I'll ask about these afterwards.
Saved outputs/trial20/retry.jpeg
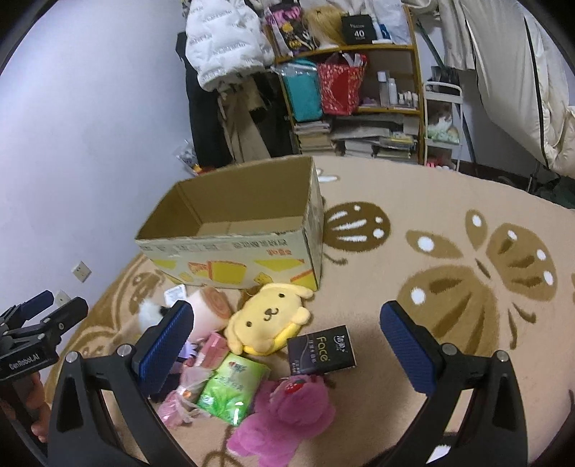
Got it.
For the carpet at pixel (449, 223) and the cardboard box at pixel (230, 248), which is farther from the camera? The carpet.
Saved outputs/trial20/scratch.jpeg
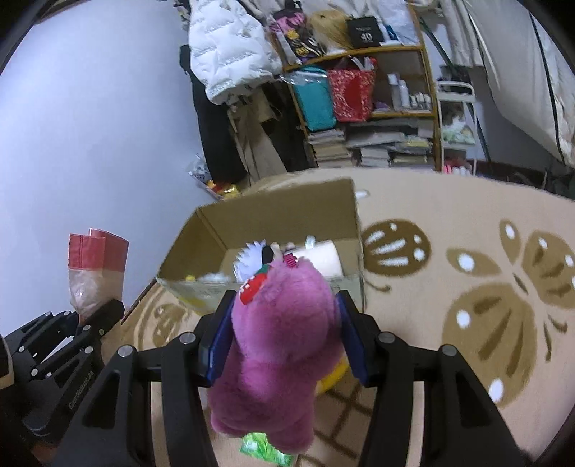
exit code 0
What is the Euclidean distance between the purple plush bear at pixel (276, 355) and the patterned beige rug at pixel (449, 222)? About 34.9 cm.
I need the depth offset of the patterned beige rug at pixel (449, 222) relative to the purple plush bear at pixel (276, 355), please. About 21.0 cm.
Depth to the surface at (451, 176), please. About 38.1 cm.
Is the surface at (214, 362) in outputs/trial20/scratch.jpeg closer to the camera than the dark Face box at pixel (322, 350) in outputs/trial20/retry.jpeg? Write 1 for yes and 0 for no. 1
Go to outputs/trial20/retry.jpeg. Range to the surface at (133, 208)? About 99.9 cm.
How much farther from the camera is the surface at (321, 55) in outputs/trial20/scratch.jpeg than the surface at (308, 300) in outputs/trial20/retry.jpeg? 52.6 cm.
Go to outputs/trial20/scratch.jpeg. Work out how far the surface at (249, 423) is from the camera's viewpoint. About 7.2 cm.
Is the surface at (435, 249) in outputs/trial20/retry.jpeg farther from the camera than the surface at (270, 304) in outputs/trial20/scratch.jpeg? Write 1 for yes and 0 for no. 1
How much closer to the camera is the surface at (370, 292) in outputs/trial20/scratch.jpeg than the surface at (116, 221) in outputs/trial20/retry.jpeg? 66.0 cm.
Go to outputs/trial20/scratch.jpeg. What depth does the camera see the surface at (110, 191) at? About 82.3 cm.
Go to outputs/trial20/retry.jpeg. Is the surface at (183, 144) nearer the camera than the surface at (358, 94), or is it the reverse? The surface at (358, 94).
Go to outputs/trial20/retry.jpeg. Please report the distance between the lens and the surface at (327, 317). About 24.3 cm.
